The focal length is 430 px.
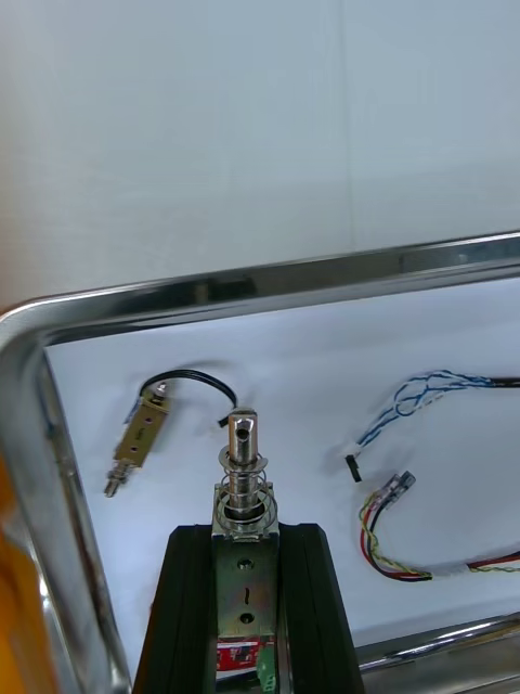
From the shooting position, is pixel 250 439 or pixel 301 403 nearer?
pixel 250 439

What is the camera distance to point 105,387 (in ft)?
0.629

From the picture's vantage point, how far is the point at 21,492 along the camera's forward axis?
0.170 meters

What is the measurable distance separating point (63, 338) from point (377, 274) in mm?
133

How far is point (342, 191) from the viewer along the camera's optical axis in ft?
0.628

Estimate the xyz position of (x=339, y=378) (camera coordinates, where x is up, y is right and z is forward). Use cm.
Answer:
(-2.1, 4.4, 21.0)

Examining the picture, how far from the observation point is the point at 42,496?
182 millimetres

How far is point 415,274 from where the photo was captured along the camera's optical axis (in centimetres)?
18.6

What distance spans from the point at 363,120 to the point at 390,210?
41 millimetres

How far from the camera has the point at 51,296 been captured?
153 mm

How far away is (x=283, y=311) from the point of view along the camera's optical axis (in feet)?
0.649

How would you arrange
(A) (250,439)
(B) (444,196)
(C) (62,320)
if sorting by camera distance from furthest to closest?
1. (B) (444,196)
2. (C) (62,320)
3. (A) (250,439)

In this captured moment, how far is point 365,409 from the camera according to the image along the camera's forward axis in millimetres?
216

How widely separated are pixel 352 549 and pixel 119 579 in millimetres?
125

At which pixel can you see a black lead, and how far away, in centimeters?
(139, 434), 18.2 centimeters

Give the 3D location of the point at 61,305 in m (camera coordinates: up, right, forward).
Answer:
(0.011, -0.067, 0.151)

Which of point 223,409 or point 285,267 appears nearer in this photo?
point 285,267

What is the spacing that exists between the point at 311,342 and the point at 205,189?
0.084 meters
